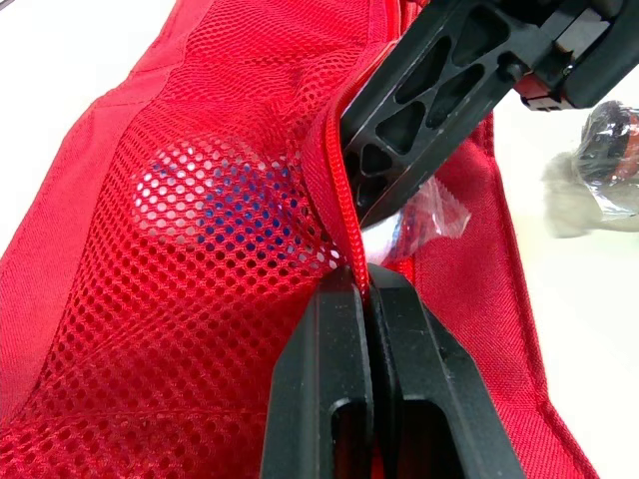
Given the spot at pixel (293,306) and the spot at pixel (293,67), return the one closer to the camera.
The spot at pixel (293,306).

Given the spot at pixel (194,101) and the spot at pixel (138,261), return the one closer to the camera.
The spot at pixel (138,261).

Given the spot at pixel (321,292) and the spot at pixel (566,82), return the one closer to the camera.
The spot at pixel (321,292).

What's the depth of the spot at pixel (175,97) in this frame?
Approx. 16.1 cm.

